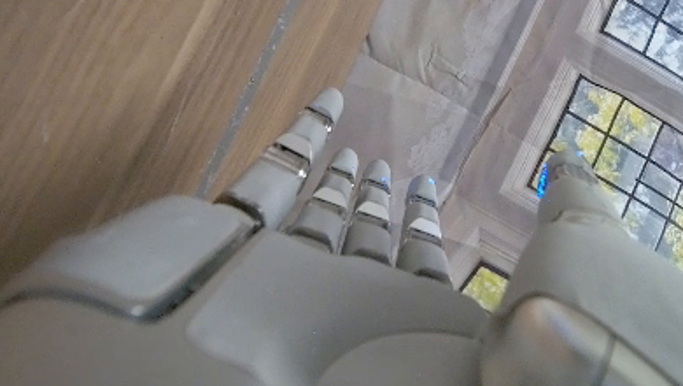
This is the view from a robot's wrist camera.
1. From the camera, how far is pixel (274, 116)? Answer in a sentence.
Relative to the camera, pixel (274, 116) sits at a depth of 13.9 inches.
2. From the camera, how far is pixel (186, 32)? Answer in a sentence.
Relative to the camera, pixel (186, 32) sits at a depth of 7.7 inches.
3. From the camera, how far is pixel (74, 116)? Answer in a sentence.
Relative to the camera, pixel (74, 116) sits at a depth of 6.5 inches.
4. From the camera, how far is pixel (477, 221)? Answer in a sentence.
Relative to the camera, pixel (477, 221) sits at a depth of 20.3 inches.
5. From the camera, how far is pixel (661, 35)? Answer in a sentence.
Relative to the camera, pixel (661, 35) sits at a depth of 18.5 inches.
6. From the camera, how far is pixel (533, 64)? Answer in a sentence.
Relative to the camera, pixel (533, 64) sits at a depth of 19.6 inches.
